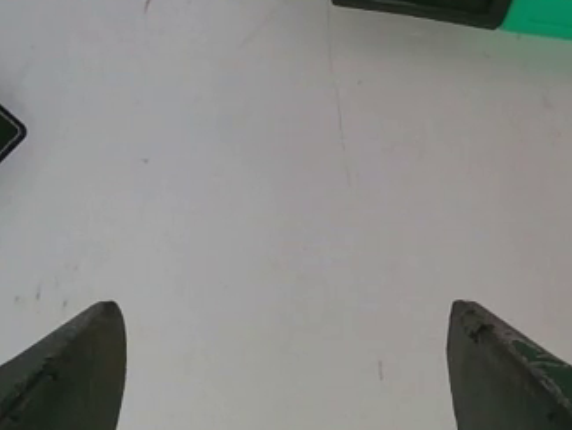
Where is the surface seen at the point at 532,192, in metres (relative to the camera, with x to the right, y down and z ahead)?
(0.166, -0.015, 0.508)

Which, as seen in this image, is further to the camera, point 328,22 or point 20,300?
point 328,22

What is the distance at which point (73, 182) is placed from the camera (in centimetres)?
39.1

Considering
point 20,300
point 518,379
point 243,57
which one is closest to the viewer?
point 518,379

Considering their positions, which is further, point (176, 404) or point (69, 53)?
point (69, 53)

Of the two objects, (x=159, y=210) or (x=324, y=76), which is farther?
(x=324, y=76)

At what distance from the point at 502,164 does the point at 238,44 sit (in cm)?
19.2

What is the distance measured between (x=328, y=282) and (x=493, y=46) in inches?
8.75

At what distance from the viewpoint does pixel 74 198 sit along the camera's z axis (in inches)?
15.33

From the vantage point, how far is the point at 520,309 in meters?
0.48

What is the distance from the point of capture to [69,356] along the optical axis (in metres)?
0.11

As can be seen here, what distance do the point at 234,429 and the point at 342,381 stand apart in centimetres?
6.7

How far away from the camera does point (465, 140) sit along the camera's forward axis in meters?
0.50

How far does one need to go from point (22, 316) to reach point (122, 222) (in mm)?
69

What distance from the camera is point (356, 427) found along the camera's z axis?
412 mm

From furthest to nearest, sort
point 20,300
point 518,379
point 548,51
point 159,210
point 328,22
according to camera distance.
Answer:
point 548,51 > point 328,22 > point 159,210 > point 20,300 > point 518,379

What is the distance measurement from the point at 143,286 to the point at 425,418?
0.581 feet

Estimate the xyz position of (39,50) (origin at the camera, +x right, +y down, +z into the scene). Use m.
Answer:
(-0.131, -0.087, 0.404)

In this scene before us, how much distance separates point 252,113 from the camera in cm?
44.3

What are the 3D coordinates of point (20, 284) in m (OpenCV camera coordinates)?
(-0.129, 0.034, 0.367)

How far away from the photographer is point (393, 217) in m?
0.46

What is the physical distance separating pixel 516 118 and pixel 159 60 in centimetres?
24.9

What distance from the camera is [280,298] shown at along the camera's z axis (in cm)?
41.7
